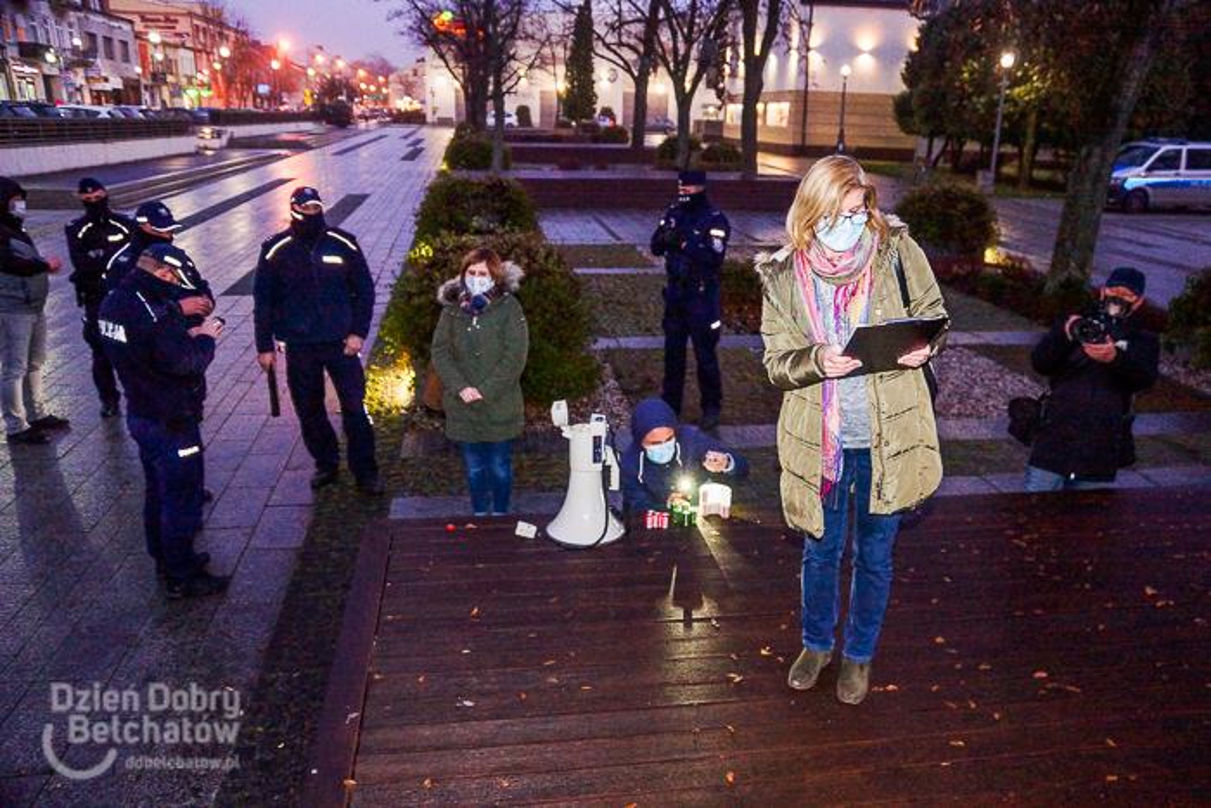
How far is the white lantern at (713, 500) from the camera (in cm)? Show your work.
Opposite edges: (715, 482), (715, 515)
Actual span ≈ 19.1 cm
Span in the image = 515 - 482 = 33 px
Focal length ≈ 850 px
Distance from the camera = focal length · actual span / span in the image = 850 · 19.1 / 33 = 492.0 cm
